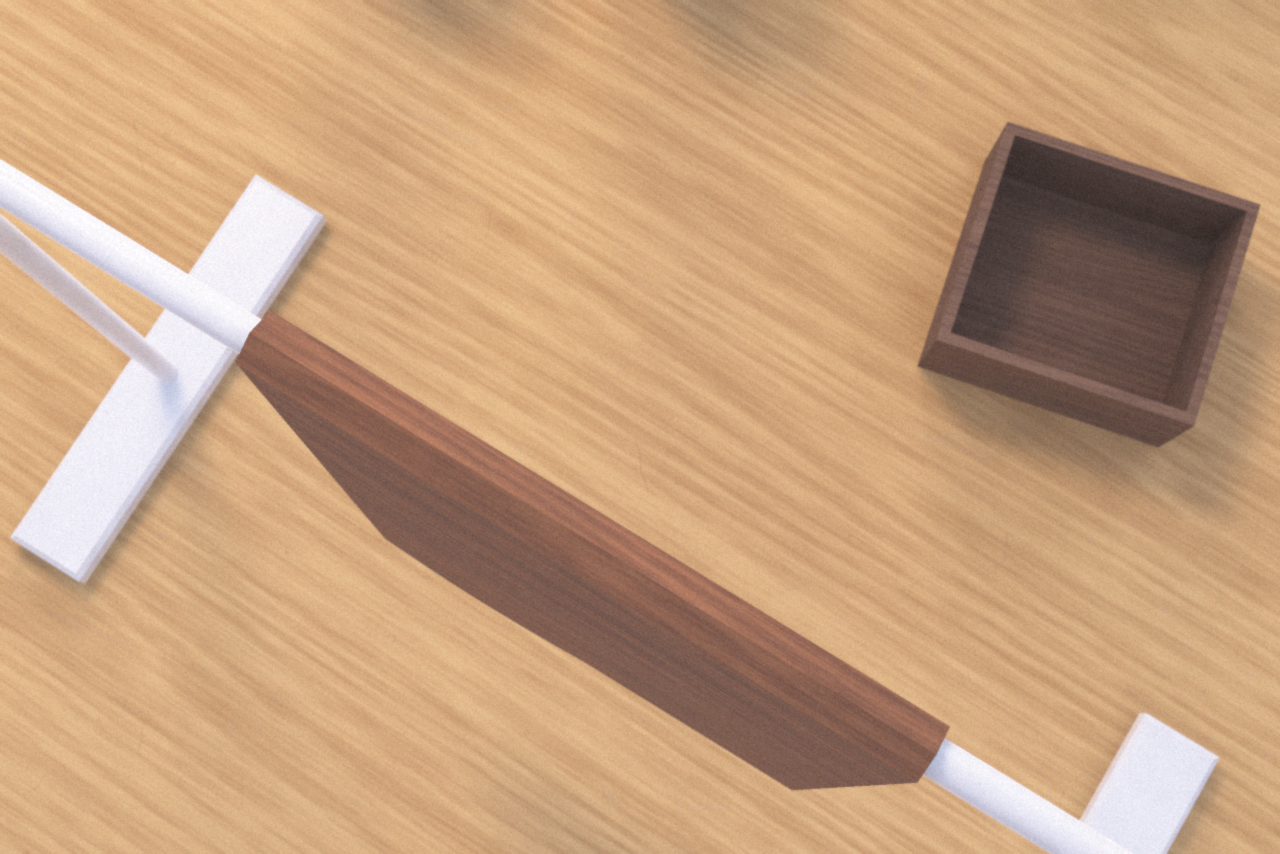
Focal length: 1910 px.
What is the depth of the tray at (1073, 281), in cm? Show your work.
Actual span ≈ 9.7 cm
Edges: (957, 243), (1222, 330)
Span in pixels = √((1222 - 957)² + (330 - 243)²) = 279 px
Depth = focal length · actual span / span in pixels = 1910 · 9.7 / 279 = 66.4 cm
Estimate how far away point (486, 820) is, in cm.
68.0
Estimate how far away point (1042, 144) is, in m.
0.677
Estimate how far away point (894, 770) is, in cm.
35.2
